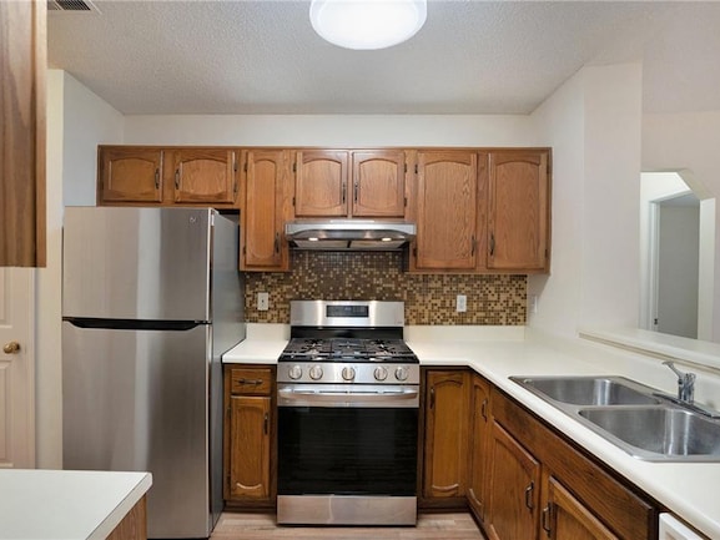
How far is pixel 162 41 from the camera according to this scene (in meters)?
1.85

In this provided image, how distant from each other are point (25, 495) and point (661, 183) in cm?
460

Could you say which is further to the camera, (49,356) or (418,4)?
(49,356)

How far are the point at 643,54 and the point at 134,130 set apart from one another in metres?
3.12

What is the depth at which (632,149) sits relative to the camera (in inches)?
82.7

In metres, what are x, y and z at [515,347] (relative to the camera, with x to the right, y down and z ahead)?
(1.02, 0.50, 2.52)

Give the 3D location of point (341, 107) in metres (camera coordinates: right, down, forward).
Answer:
(-0.13, -1.09, 2.57)

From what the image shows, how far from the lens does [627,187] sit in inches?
82.8

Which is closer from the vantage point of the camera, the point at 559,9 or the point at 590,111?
the point at 559,9

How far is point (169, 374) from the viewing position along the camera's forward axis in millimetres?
1966

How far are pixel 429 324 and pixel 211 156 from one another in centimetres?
187

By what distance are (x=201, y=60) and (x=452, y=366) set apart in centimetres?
213

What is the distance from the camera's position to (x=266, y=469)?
84.5 inches

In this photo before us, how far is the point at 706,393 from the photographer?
1.37 metres

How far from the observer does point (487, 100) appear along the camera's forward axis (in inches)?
97.1

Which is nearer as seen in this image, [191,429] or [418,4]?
[418,4]

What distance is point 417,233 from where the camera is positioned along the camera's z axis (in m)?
2.48

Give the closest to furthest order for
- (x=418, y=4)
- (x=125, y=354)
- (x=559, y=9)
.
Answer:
(x=418, y=4)
(x=559, y=9)
(x=125, y=354)

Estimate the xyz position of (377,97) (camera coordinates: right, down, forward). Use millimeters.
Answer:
(109, -1085, 2424)

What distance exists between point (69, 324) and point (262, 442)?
3.91 ft

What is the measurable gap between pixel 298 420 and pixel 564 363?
1441mm

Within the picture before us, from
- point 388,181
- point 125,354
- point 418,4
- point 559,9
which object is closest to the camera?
point 418,4

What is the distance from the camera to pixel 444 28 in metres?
1.74
